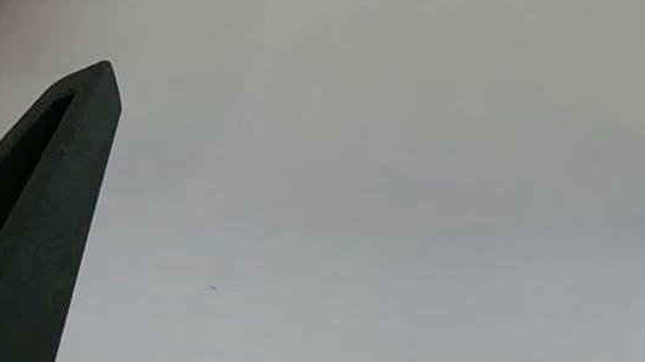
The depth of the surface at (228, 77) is 40.6 centimetres.
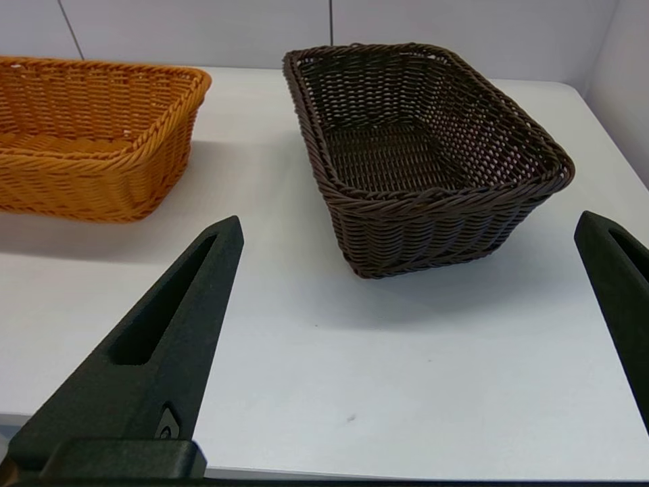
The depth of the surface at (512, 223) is 31.4 centimetres.
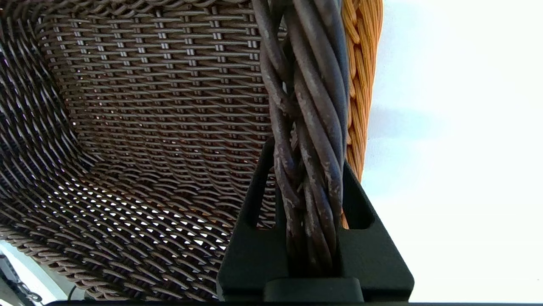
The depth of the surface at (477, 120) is 22.3 centimetres.
